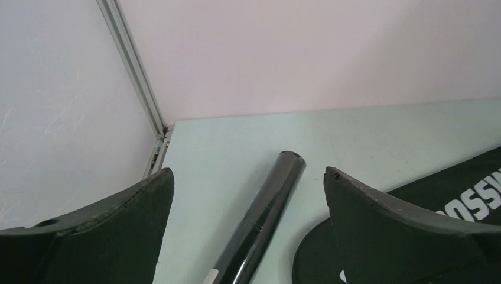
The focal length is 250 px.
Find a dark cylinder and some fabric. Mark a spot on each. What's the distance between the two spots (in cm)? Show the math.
Dark cylinder: at (238, 260), depth: about 38.9 cm
Fabric: at (458, 192), depth: about 48.1 cm
Offset in the image plane: about 42.4 cm
Depth offset = 48.1 - 38.9 = 9.2 cm
Distance = sqrt(offset in the image plane^2 + depth offset^2) = sqrt(42.4^2 + 9.2^2) = 43.4 cm
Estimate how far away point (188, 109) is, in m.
0.733
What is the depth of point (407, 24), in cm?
57.9
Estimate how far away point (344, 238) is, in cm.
11.8
